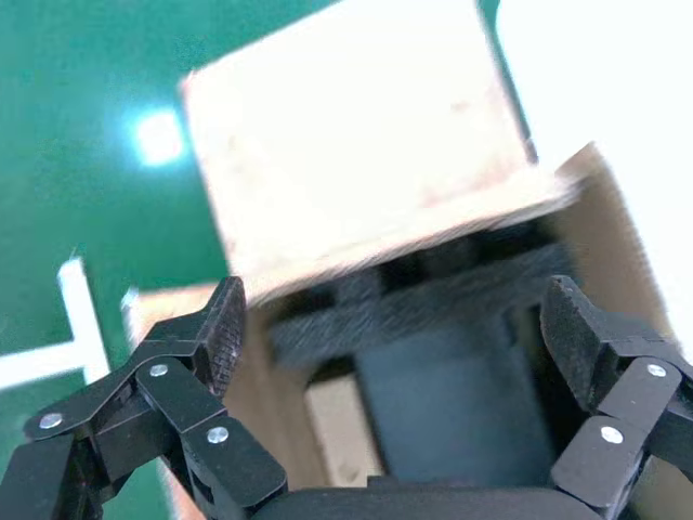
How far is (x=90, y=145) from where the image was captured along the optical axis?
1.783 feet

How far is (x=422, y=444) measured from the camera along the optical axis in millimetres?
472

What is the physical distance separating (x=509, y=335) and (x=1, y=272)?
0.600 metres

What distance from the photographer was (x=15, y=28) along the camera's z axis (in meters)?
0.553

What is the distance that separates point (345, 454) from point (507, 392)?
173mm

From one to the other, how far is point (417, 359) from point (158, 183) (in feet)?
1.117

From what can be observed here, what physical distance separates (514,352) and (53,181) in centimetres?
54.7

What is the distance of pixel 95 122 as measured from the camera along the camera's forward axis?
54.2 centimetres

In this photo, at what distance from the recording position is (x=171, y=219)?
0.528 meters

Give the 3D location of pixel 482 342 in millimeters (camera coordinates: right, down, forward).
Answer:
(131, 80, 452)

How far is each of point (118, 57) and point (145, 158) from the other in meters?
0.117

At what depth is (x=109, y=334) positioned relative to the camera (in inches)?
22.11

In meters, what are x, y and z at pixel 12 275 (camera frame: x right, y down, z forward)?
(-0.410, 0.019, 0.581)

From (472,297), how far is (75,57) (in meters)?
0.514

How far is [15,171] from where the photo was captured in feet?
1.855

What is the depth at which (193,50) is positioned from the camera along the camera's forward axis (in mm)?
515

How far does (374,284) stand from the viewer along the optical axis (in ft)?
1.305

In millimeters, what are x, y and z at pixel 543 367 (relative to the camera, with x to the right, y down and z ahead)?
(188, 103, 444)
